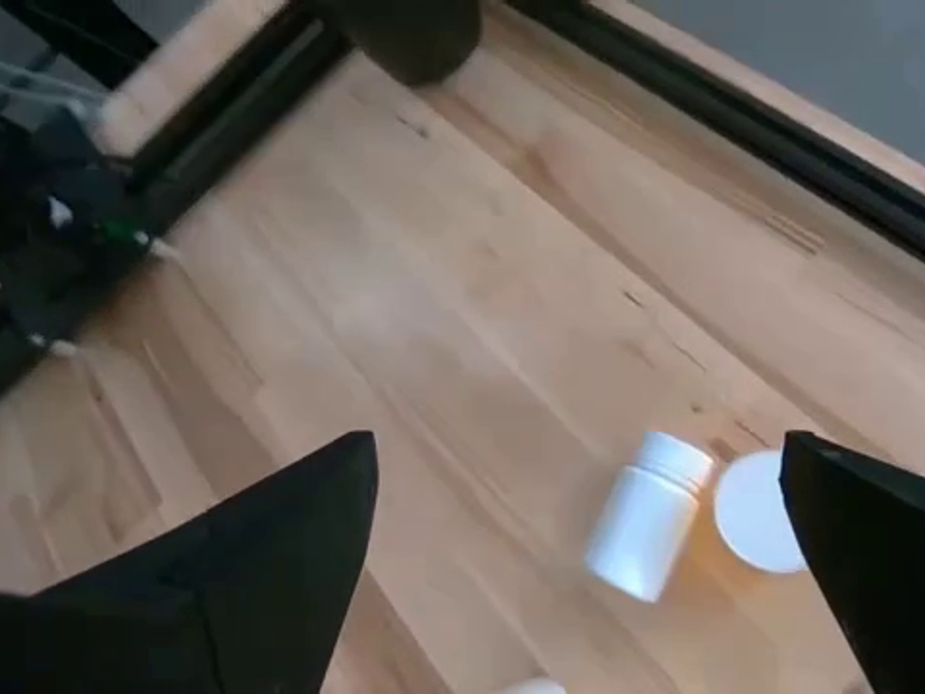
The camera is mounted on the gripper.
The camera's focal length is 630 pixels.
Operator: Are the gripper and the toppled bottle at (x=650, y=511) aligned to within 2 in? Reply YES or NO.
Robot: NO
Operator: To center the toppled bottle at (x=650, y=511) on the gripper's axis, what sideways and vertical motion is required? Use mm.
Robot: Go 42 mm to the right and 108 mm down.
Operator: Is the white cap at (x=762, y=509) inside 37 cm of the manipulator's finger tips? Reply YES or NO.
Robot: YES
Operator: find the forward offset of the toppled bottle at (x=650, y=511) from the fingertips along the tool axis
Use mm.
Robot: It's 136 mm.
